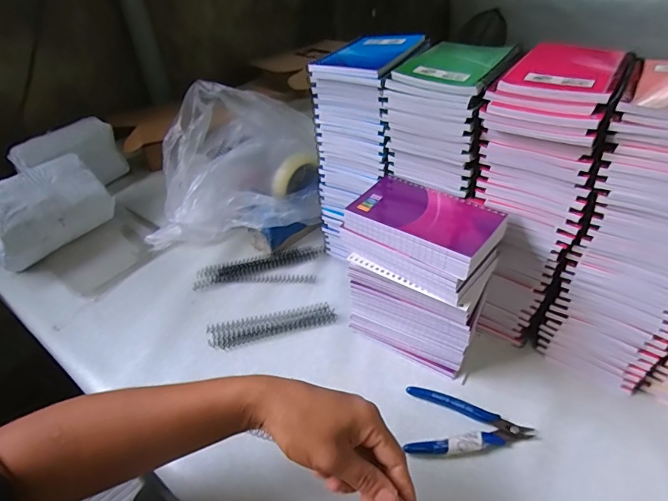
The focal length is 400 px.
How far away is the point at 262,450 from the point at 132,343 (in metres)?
0.228

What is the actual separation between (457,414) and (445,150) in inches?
10.53

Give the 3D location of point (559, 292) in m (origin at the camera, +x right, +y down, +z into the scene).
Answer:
(0.225, 0.043, 0.432)

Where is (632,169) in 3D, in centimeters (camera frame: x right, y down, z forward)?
(22.6, -6.2, 33.4)

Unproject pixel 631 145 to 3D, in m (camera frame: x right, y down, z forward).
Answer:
(0.223, -0.079, 0.330)

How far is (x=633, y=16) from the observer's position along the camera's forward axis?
1.856m

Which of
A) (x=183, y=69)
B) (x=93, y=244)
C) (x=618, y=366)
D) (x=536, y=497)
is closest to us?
(x=536, y=497)

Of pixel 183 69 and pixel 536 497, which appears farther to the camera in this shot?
pixel 183 69

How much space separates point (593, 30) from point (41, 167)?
2.253 metres

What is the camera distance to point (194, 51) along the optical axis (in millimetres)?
1131

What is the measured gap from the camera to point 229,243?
63.3 centimetres

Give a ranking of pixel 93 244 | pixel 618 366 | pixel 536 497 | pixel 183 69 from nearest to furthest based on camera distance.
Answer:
pixel 536 497
pixel 618 366
pixel 93 244
pixel 183 69

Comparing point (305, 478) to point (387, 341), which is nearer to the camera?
point (305, 478)

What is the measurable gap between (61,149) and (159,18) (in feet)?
1.690

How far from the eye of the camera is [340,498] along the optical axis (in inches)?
14.21

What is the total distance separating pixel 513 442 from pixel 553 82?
0.329 metres

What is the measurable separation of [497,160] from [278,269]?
33.7cm

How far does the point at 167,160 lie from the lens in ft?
2.047

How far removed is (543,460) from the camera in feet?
1.300

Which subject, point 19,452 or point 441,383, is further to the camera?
point 441,383

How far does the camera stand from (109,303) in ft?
1.802

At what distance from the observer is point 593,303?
1.374 ft

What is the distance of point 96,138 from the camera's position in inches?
29.59
